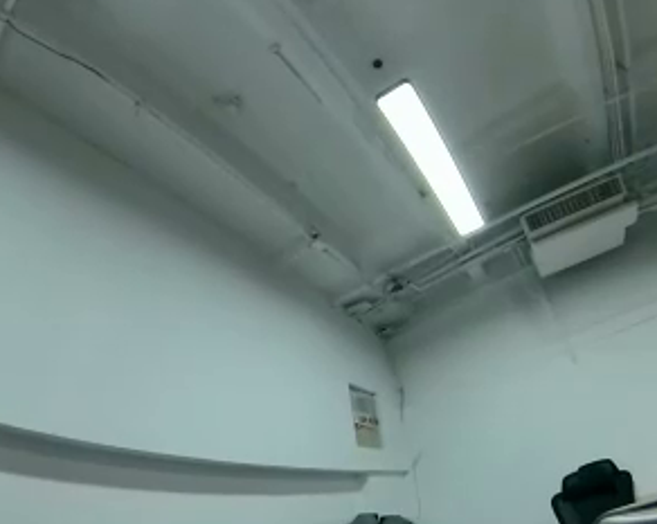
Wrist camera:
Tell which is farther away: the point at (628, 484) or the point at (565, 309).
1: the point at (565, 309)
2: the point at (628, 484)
1: the point at (565, 309)

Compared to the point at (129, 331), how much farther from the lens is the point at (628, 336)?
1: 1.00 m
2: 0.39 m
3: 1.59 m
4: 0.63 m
4: 0.63 m

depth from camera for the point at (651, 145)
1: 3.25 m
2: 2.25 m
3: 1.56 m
2: 2.25 m

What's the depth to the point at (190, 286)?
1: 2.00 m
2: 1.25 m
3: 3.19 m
1: 2.00 m

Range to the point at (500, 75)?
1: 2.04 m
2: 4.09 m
1: 2.04 m

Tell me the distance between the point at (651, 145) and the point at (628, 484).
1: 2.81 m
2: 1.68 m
1: 2.81 m

